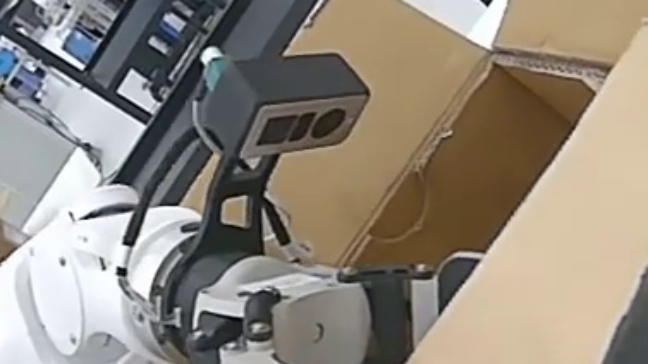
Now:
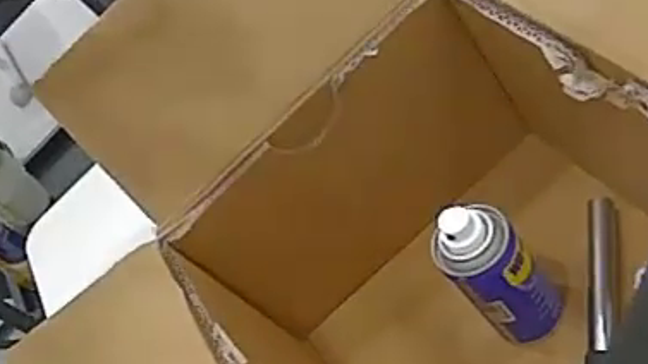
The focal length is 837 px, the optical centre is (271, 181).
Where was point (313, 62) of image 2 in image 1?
[402, 159]
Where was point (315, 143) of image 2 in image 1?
[422, 235]
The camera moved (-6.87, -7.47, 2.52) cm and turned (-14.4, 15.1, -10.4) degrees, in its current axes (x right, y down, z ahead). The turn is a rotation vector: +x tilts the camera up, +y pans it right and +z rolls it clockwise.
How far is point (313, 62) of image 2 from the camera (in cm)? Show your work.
Same point in image 1: (402, 159)
Lens distortion: small
With the camera's turn undone = (402, 159) rotated by (14.4, -15.1, 10.4) degrees = (202, -52)
Disparity in y = -52 - 62 = -114 px
Pixels from centre = -52 - 181 = -233 px
Depth = (focal length * move down - pixels from centre * move ahead) / disparity = (837 * (-7.47) - (-233) * 2.52) / (-114) = (-6252.39 - (-587.16)) / (-114) = -5665.23 / (-114) = 49.7 cm
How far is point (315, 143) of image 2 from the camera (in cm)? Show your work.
Same point in image 1: (422, 235)
Lens distortion: small
With the camera's turn undone = (422, 235) rotated by (14.4, -15.1, 10.4) degrees = (207, 30)
Disparity in y = 30 - 143 = -113 px
Pixels from centre = 30 - 181 = -151 px
Depth = (focal length * move down - pixels from centre * move ahead) / disparity = (837 * (-7.47) - (-151) * 2.52) / (-113) = (-6252.39 - (-380.52)) / (-113) = -5871.87 / (-113) = 52.0 cm
